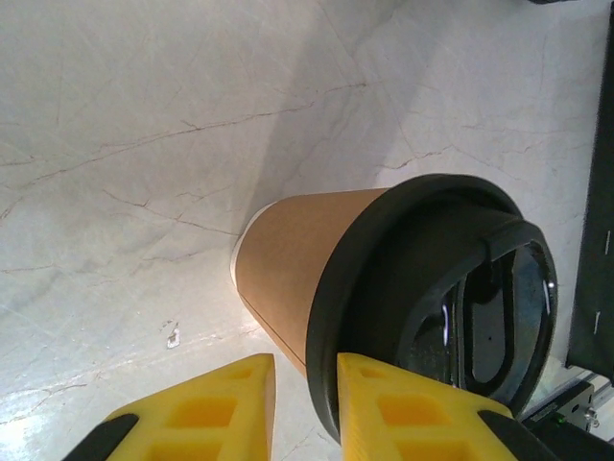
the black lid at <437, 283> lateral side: Right.
